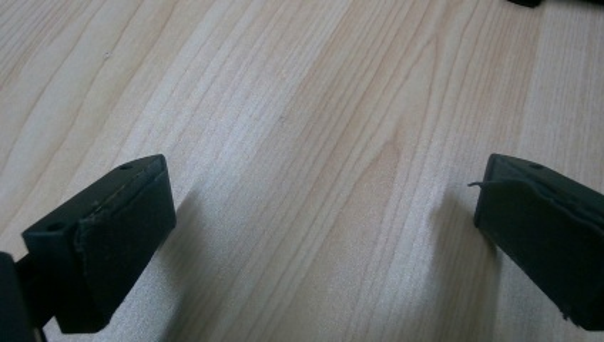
The spot at pixel <0, 217> lies at roughly 9.5 centimetres from the camera.
Comparing how far the spot at pixel <319, 64> and the spot at pixel <131, 185> are from the camera, the nearer is the spot at pixel <131, 185>.
Along the viewing axis, the spot at pixel <271, 22> lies beyond the spot at pixel <305, 164> by 2.4 centimetres.
